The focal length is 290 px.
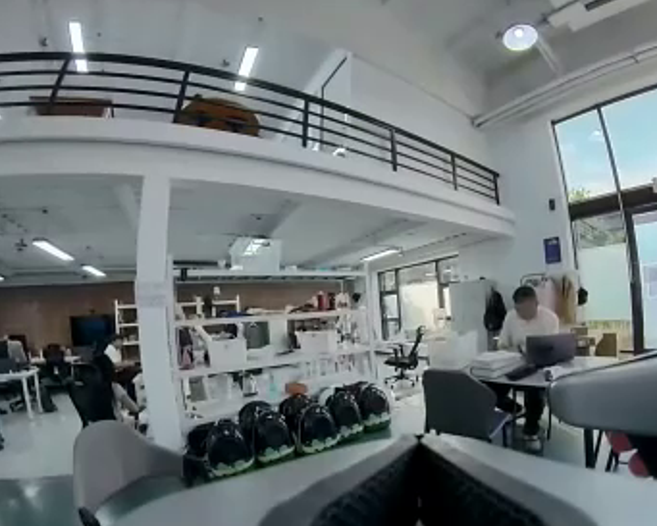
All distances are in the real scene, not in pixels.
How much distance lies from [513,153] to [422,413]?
4894 mm

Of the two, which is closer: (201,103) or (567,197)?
(201,103)

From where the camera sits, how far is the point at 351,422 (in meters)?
2.271

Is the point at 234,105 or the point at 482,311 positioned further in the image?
the point at 482,311

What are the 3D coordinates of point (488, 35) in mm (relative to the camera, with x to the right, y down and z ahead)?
(2455, -4045, 3833)

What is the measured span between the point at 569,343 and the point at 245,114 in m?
3.709

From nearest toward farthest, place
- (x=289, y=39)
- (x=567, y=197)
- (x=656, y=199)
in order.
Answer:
(x=656, y=199) → (x=567, y=197) → (x=289, y=39)

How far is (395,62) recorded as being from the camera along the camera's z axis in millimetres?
4121

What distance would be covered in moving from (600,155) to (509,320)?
156.44 inches

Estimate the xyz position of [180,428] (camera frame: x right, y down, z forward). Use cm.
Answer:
(-128.3, 130.5, 216.2)

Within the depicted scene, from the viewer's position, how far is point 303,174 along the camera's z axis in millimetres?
2981

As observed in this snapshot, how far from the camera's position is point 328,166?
302.5 cm

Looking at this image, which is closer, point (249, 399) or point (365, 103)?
point (249, 399)

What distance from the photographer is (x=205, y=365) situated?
248.2 cm

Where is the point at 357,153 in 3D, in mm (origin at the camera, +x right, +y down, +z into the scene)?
(317, -1364, 3523)

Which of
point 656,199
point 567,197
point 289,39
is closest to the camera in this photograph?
point 656,199

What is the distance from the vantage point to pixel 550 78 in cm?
363.8

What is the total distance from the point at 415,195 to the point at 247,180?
6.623 feet

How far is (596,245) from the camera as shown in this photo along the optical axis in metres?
3.370

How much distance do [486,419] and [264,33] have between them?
604.6cm

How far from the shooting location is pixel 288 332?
7289mm

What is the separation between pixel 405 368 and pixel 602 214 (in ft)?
13.968

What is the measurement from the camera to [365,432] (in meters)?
2.355
